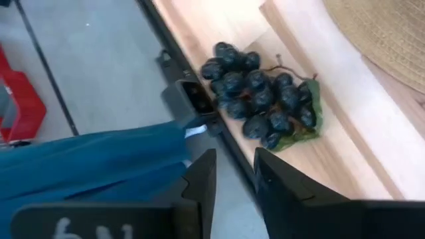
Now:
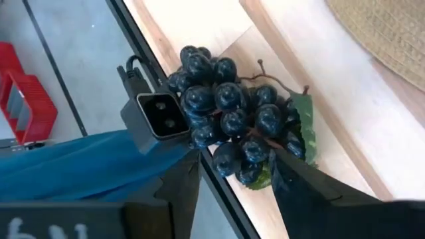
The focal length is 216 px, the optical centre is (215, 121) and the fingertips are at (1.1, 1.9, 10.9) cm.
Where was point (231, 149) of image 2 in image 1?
[260, 120]
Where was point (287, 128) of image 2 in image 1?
[301, 104]
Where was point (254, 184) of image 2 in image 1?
[274, 148]
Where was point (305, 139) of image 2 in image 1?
[315, 111]
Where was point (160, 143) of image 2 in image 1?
[195, 119]
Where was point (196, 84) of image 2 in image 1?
[230, 71]
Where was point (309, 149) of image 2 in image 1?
[319, 118]
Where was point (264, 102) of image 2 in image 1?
[285, 85]
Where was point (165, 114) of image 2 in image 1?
[196, 97]
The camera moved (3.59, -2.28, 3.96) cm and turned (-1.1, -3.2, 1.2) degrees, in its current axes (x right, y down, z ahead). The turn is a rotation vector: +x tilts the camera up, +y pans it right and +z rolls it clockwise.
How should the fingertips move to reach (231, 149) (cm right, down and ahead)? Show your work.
In image 1: (260, 120)
Lens distortion: small
Without the rotation = (260, 120) rotated by (1.1, 3.2, -1.2) degrees = (273, 115)
Disparity in x = 273 - 231 = 42 px
Pixels from centre = 273 - 215 = 58 px
Depth = (focal length * move right - pixels from centre * move ahead) / disparity = (216 * 3.59 - 58 * 3.96) / 42 = (775.44 - 229.68) / 42 = 545.76 / 42 = 13.0 cm
Right of the camera = (x - centre x) * depth / focal length = (231 - 215) * 13.0 / 216 = 1.0 cm
Down from the camera = (y - centre y) * depth / focal length = (149 - 121) * 13.0 / 216 = 1.7 cm
Offset = (right, down, depth) - fingertips = (1.0, 1.7, 13.0) - (1.1, 1.9, 10.9) = (-0.1, -0.2, 2.1) cm
Would closing now pinch that exact spot? no
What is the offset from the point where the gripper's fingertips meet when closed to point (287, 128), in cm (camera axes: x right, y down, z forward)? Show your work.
In image 1: (301, 104)
Lens distortion: small
Without the rotation = (301, 104) rotated by (1.1, 3.2, -1.2) degrees = (315, 97)
Disparity in y = 97 - 128 = -31 px
Pixels from centre = 97 - 121 = -24 px
Depth = (focal length * move down - pixels from centre * move ahead) / disparity = (216 * (-2.28) - (-24) * 3.96) / (-31) = (-492.48 - (-95.04)) / (-31) = -397.44 / (-31) = 12.8 cm
Right of the camera = (x - centre x) * depth / focal length = (287 - 215) * 12.8 / 216 = 4.3 cm
Down from the camera = (y - centre y) * depth / focal length = (128 - 121) * 12.8 / 216 = 0.4 cm
Offset = (right, down, depth) - fingertips = (4.3, 0.4, 12.8) - (1.1, 1.9, 10.9) = (3.2, -1.5, 1.9) cm
Would closing now pinch that exact spot? no
